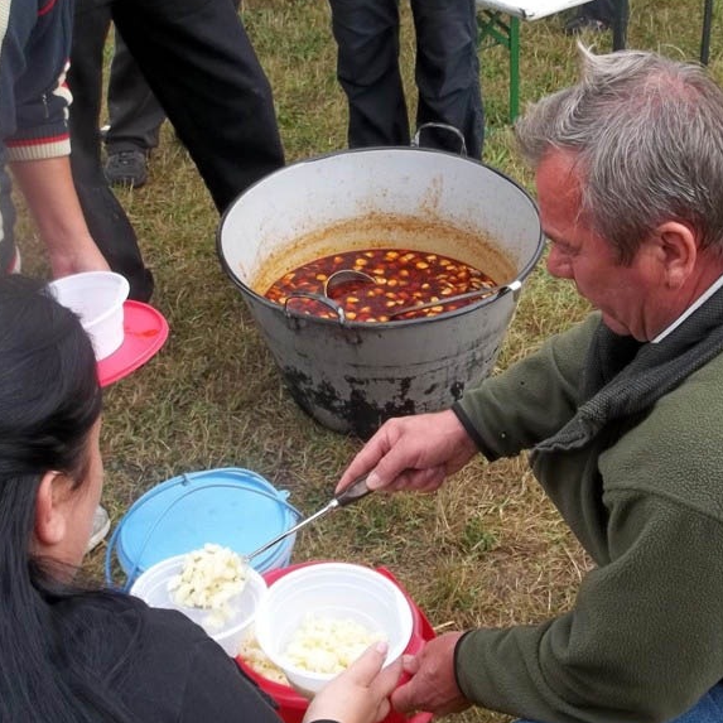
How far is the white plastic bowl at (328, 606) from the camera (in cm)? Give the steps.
Opposite edges: (263, 651), (403, 593)
True span ~ 28.5 cm
Apparent span = sqrt((403 - 263)**2 + (651 - 593)**2) = 152 px
Focal length ~ 1100 px
Distance from the camera = focal length * true span / apparent span = 1100 * 28.5 / 152 = 206.2 cm
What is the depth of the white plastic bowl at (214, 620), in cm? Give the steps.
Opposite edges: (142, 573), (248, 637)
True span ~ 23.1 cm
Apparent span = sqrt((248 - 142)**2 + (637 - 573)**2) = 124 px
Distance from the camera = focal length * true span / apparent span = 1100 * 23.1 / 124 = 204.9 cm
